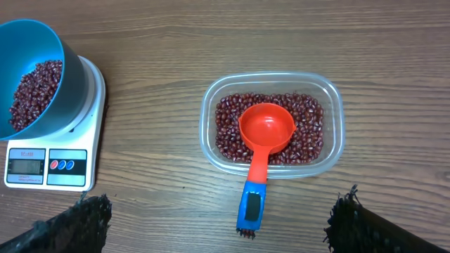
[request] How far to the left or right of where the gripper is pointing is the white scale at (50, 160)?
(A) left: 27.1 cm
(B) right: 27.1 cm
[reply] (A) left: 27.1 cm
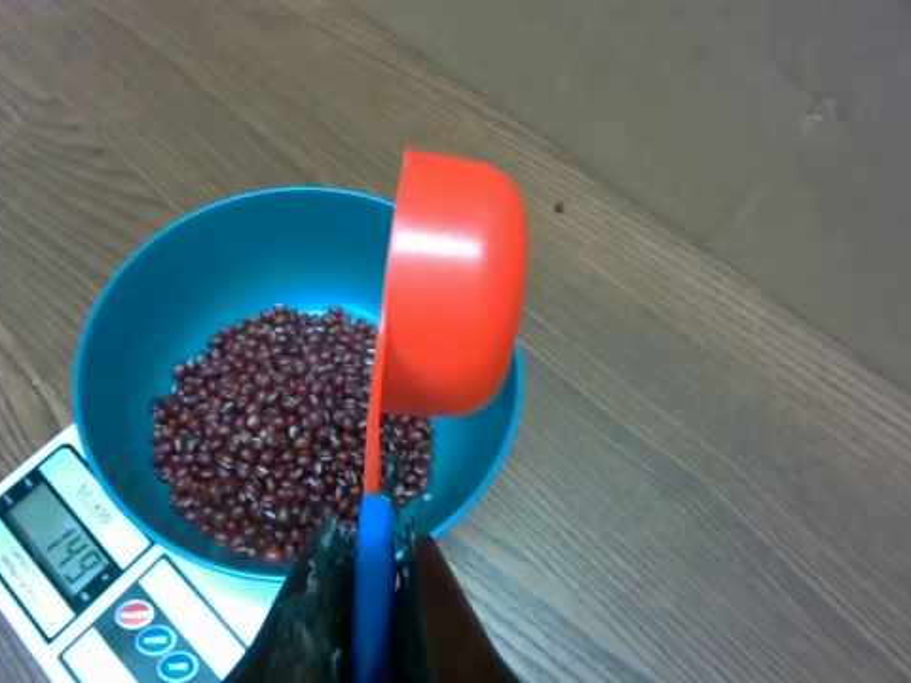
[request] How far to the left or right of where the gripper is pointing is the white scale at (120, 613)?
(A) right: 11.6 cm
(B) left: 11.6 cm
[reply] (B) left: 11.6 cm
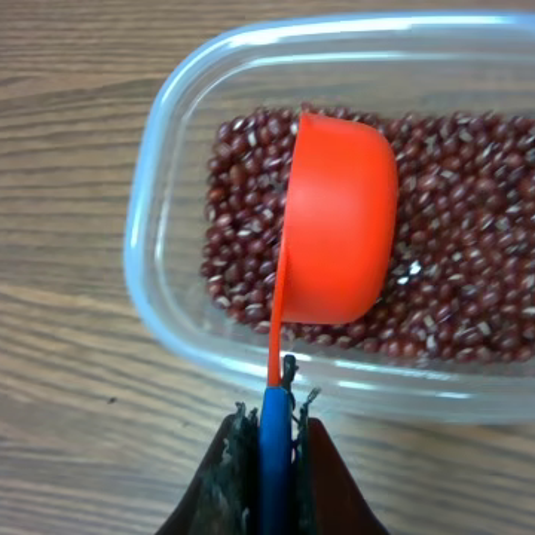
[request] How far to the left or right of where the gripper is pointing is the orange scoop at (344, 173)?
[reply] right: 1.4 cm
